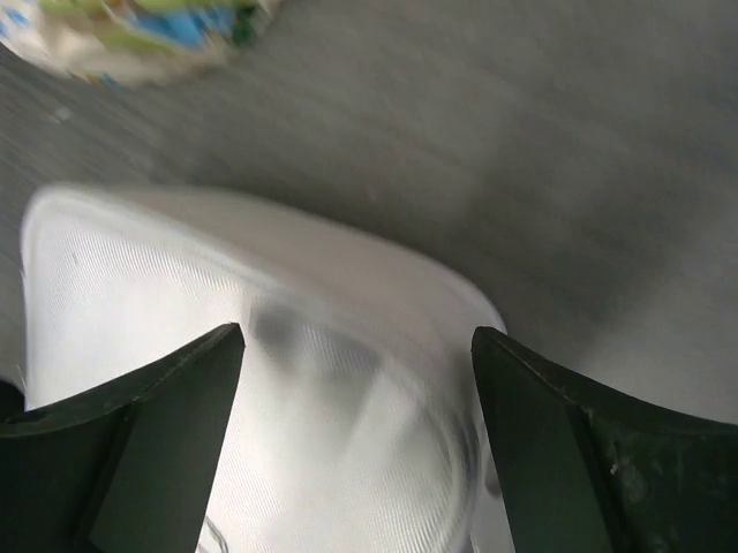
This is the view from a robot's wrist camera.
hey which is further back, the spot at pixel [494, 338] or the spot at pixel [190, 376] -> The spot at pixel [494, 338], by depth.
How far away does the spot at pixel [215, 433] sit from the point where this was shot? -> Somewhere near 12.8 centimeters.
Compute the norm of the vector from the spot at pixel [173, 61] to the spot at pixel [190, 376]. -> About 20.5 centimeters apart.
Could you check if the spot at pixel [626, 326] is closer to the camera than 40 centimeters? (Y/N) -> Y
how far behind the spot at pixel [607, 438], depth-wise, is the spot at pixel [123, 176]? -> It's 22.9 centimeters farther away.
